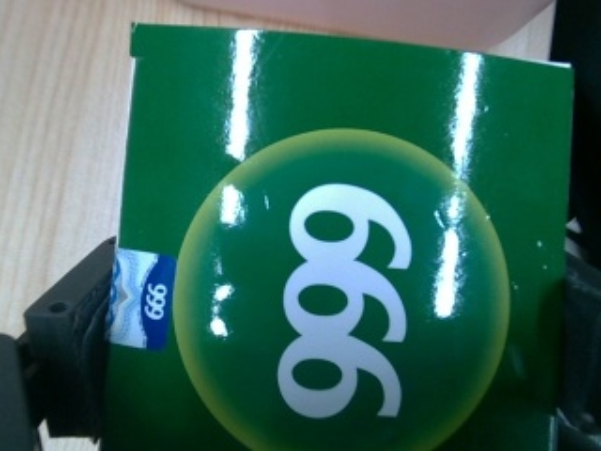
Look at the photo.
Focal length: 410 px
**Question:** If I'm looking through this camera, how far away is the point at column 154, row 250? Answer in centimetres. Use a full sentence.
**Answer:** Looking through the camera, the point at column 154, row 250 is about 6.9 cm away.

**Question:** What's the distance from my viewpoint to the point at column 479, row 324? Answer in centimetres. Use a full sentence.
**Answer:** The point at column 479, row 324 has a depth from the camera of 7.2 cm.

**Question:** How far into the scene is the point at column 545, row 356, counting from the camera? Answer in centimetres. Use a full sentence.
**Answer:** The z-distance from the camera to the point at column 545, row 356 is 7.3 cm.

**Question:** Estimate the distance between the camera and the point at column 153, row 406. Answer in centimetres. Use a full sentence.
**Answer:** The distance between the lens and the point at column 153, row 406 is 6.8 cm.

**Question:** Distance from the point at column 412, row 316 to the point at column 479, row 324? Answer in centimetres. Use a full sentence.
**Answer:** The straight-line distance between the point at column 479, row 324 and the point at column 412, row 316 is 1.2 cm.

